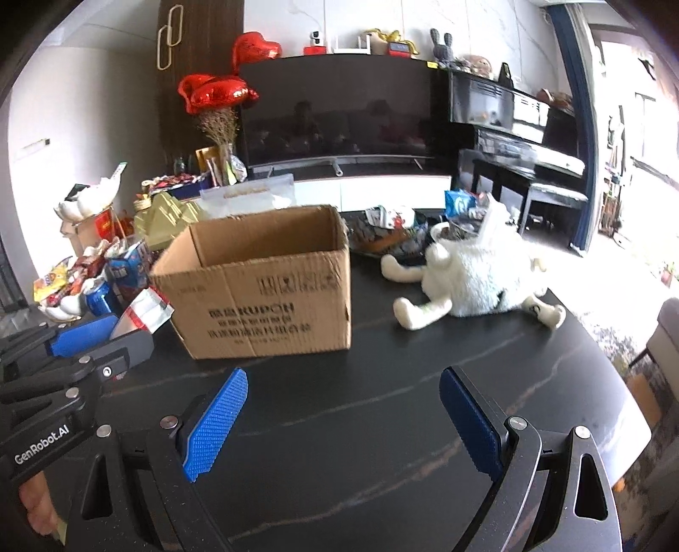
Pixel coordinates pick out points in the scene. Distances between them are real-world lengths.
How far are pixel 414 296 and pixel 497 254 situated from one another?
159mm

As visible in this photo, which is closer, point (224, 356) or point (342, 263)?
point (342, 263)

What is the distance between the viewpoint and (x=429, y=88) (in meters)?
1.240

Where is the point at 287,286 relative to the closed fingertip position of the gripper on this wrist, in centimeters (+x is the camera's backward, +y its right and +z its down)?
(-14.0, -5.9, -4.2)

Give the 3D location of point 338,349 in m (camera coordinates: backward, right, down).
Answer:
(-0.350, -0.007, 0.078)

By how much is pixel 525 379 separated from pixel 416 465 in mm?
197

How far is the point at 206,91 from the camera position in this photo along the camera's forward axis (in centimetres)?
92.2

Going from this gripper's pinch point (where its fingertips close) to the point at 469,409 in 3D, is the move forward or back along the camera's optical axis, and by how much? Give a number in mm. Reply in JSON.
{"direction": "back", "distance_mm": 47}

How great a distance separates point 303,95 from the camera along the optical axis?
1229 mm

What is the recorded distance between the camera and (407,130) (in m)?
1.431

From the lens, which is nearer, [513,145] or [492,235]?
[492,235]

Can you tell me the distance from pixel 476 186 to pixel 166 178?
7.523 feet

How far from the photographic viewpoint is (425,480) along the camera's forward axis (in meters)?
0.202

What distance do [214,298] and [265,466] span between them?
0.191 metres

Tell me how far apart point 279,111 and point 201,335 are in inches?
59.92

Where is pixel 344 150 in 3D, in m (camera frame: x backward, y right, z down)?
(-1.489, 0.009, -0.903)

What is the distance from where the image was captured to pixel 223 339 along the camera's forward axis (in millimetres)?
310

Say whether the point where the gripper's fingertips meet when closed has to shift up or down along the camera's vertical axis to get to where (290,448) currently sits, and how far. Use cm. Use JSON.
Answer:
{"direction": "down", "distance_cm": 12.9}

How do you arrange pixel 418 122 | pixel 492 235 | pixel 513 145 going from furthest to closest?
1. pixel 418 122
2. pixel 513 145
3. pixel 492 235

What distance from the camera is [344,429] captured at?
0.258 meters

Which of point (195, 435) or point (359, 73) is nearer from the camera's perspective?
point (195, 435)

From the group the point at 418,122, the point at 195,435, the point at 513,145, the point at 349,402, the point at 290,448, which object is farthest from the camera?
the point at 418,122

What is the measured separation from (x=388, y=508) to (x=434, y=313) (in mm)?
269

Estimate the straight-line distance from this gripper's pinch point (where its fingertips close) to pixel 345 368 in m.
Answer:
0.205

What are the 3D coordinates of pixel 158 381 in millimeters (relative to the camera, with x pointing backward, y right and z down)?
(-297, -270, 129)

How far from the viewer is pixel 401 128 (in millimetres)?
1419

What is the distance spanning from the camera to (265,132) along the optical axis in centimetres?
134.8
